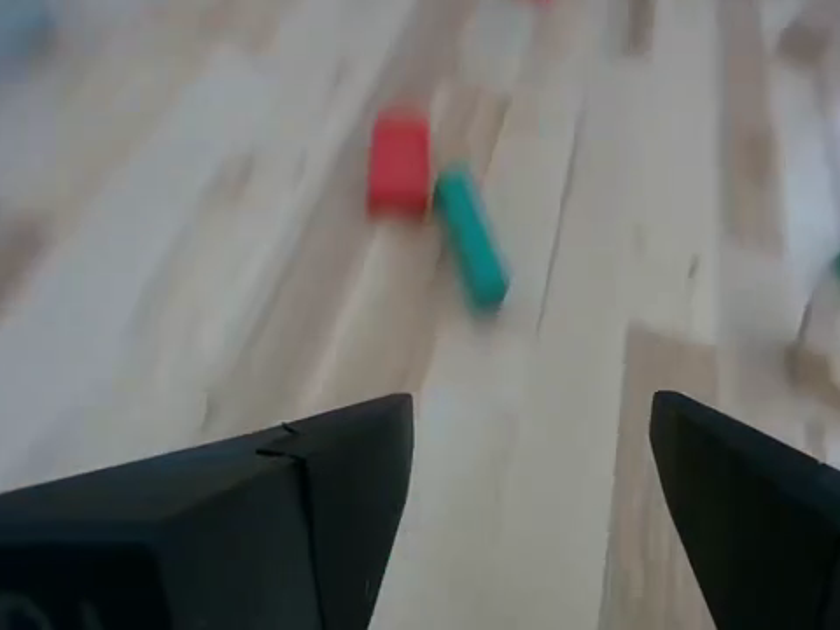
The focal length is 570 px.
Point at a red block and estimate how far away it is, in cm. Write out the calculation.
Location: (399, 137)
Opposite edges: (369, 162), (429, 164)
Apparent size = sqrt((429 - 369)**2 + (164 - 162)**2) = 60 px
Real size ~ 3.0 cm
Distance = focal length * real size / apparent size = 570 * 3.0 / 60 = 28.5 cm
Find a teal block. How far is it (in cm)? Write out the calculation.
Location: (459, 203)
Opposite edges: (449, 246), (490, 230)
Apparent size = sqrt((490 - 449)**2 + (246 - 230)**2) = 44 px
Real size ~ 2.1 cm
Distance = focal length * real size / apparent size = 570 * 2.1 / 44 = 27.2 cm
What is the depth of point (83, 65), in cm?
31.1
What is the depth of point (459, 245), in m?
0.264
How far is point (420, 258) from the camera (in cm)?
28.1
